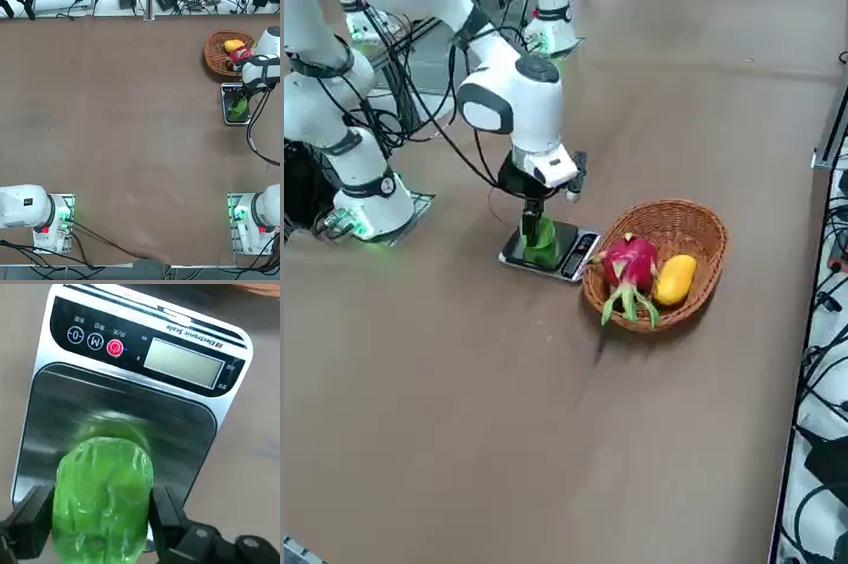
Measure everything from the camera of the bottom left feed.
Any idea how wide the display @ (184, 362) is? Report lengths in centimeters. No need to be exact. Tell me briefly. For the display @ (184, 362), the width is 2 centimeters.
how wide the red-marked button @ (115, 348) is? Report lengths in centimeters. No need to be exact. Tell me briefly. To grasp the red-marked button @ (115, 348), the gripper must open about 1 centimeter.
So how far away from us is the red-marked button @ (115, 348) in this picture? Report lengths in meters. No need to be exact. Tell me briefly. From the lens, the red-marked button @ (115, 348) is about 0.17 meters away.
